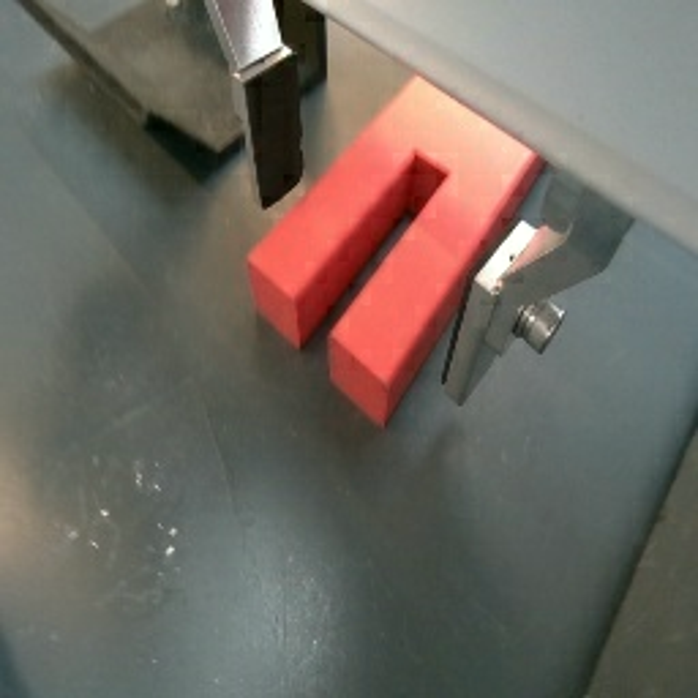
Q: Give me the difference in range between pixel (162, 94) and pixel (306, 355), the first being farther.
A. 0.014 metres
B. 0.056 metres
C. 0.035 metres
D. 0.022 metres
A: B
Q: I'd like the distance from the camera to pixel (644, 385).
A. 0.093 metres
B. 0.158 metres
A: B
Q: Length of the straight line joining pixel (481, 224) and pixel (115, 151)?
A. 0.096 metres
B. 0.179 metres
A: B
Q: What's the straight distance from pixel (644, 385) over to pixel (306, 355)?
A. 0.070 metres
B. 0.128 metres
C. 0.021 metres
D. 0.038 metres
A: B
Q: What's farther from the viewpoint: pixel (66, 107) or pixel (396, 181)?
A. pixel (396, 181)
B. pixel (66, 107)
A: B
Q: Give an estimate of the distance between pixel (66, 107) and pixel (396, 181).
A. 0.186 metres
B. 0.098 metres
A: A
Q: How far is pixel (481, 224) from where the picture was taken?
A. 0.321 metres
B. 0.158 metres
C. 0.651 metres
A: B
